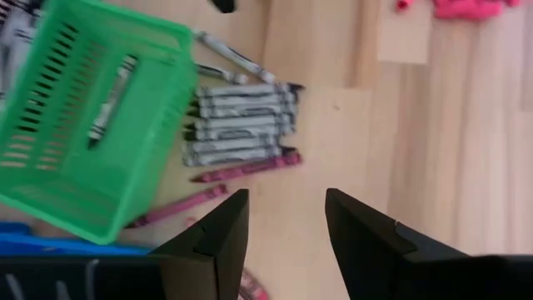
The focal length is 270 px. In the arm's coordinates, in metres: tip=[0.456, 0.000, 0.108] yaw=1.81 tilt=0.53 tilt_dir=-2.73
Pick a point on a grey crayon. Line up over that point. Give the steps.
Grey crayon: at (109, 100)
Going straight down, the gripper lands at: (291, 196)
Error right in the image ≈ -0.156 m
Error up in the image ≈ 0.082 m
Image right, in the arm's axes = (cos(yaw), sin(yaw)) = (cos(1.81), sin(1.81)) = (-0.237, 0.972)
Image up, in the arm's axes = (-sin(yaw), cos(yaw)) = (-0.972, -0.237)
Move = error right · image right + error up · image up = -0.156 · (-0.237, 0.972) + 0.082 · (-0.972, -0.237) = (-0.043, -0.171) m
Target = tip + move = (0.456, 0.000) + (-0.043, -0.171) = (0.413, -0.171) m
Distance to move = √((-0.043)² + (-0.171)²) = 0.176 m
Lined up already (within 0.02 m)? 0.176 ≥ 0.02, so no
